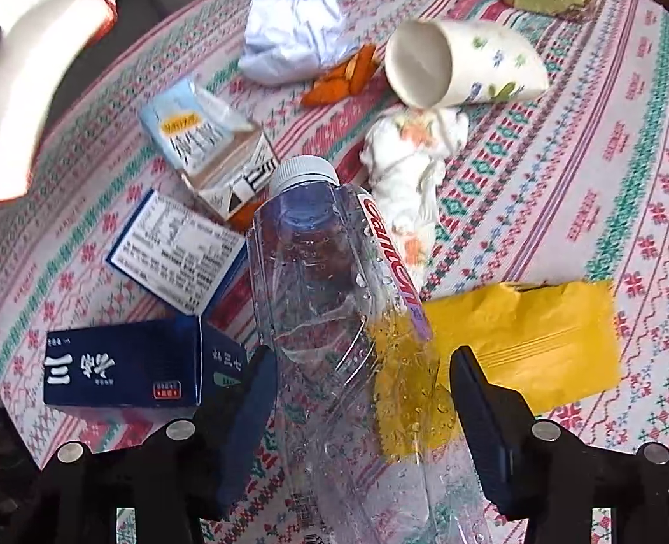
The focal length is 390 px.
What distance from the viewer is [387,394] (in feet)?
0.389

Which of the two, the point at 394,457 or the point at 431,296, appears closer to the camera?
the point at 394,457

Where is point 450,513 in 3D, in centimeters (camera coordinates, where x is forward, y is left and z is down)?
(9.9, -3.4, 7.4)

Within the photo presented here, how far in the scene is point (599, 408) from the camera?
0.536 ft

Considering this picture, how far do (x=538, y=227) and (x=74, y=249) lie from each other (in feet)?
1.074

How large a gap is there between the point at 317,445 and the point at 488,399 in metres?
0.056

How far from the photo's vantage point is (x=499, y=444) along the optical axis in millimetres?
72

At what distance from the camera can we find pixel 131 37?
0.561 meters

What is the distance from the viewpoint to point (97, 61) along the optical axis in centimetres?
52.0

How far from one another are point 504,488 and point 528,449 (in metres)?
0.010

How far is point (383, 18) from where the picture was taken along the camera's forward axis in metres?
0.290

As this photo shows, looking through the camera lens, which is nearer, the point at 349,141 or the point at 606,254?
the point at 606,254

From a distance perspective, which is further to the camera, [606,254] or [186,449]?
[606,254]

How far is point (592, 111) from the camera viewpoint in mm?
223

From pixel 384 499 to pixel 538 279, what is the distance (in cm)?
14.7

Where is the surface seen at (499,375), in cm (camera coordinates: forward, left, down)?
(16.7, -7.6, 4.9)

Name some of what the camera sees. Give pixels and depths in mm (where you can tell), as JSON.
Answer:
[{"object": "small carton", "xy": [214, 149], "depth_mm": 211}, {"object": "empty clear plastic bottle", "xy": [354, 353]}, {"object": "crumpled white bag", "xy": [296, 21], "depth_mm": 226}, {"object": "floral paper cup", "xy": [462, 63], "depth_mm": 173}, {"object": "blue box", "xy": [125, 372], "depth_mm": 156}, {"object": "yellow wrapper", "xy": [532, 346], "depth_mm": 166}]

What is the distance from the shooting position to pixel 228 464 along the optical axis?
0.073 m
